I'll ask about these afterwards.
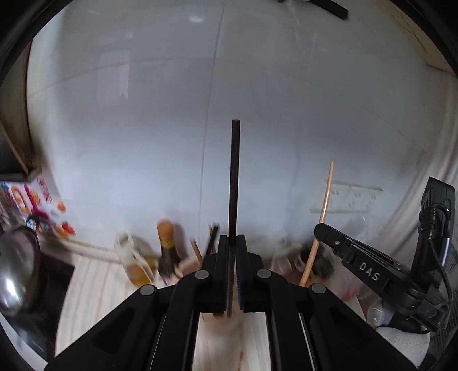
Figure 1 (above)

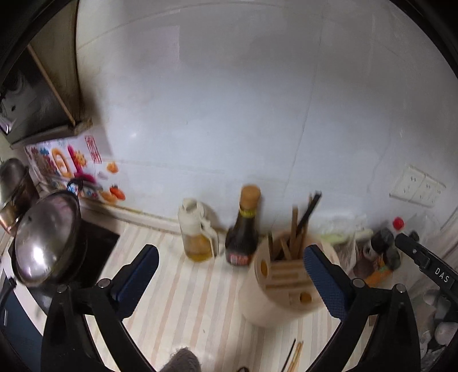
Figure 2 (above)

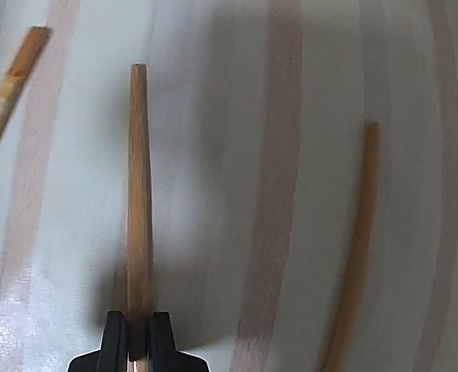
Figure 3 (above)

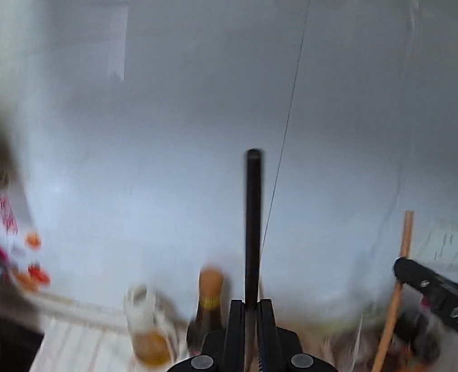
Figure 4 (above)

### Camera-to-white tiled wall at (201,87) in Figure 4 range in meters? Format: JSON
{"value_m": 0.295}

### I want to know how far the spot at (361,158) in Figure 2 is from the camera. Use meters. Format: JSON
{"value_m": 0.250}

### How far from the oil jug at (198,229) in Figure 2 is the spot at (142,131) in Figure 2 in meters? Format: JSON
{"value_m": 0.218}

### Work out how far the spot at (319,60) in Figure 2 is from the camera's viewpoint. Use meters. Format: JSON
{"value_m": 0.165}

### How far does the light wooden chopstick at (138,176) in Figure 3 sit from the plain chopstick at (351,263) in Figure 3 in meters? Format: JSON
{"value_m": 0.068}

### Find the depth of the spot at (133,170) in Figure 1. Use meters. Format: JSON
{"value_m": 0.288}

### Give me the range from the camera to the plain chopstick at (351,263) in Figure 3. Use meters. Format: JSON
{"value_m": 0.112}

